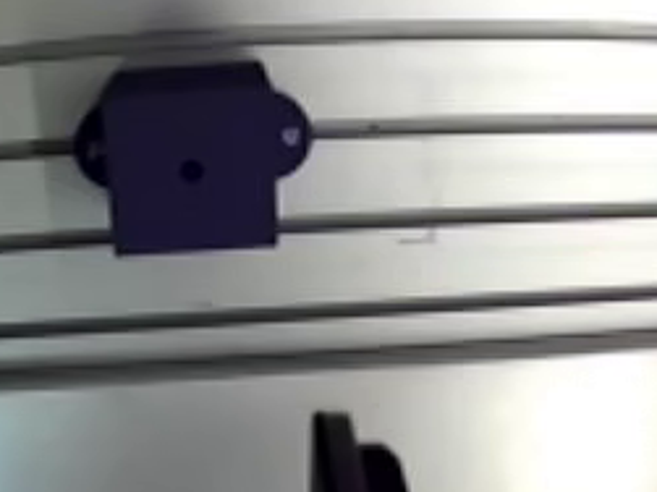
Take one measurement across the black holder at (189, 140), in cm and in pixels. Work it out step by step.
Physical size ≈ 11.3 cm
Edges: (80, 164), (307, 151)
Apparent size = √((307 − 80)² + (164 − 151)²) = 227 px
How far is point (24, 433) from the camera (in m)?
0.56
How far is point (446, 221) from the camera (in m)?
0.53
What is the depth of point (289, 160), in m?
0.50
